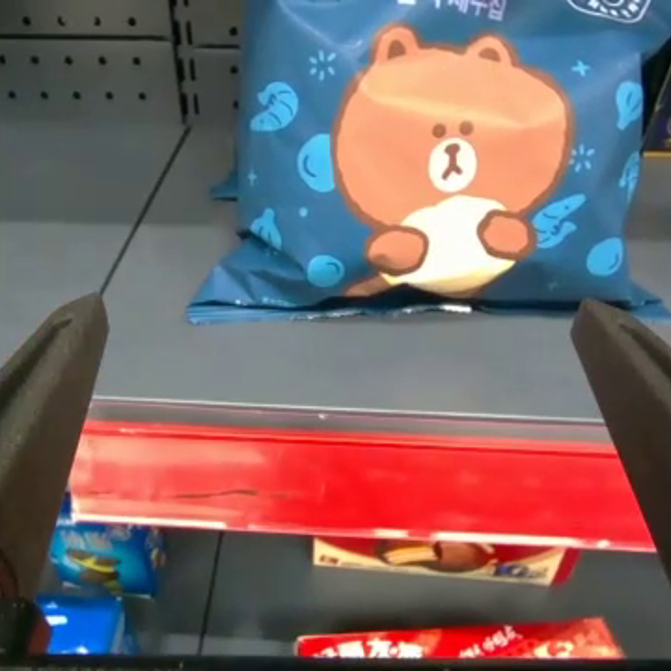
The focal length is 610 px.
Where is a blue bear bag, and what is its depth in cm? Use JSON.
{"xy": [442, 159], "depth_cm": 24.7}
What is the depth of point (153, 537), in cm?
59.6
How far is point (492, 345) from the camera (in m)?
0.26
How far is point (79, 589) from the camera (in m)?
0.61
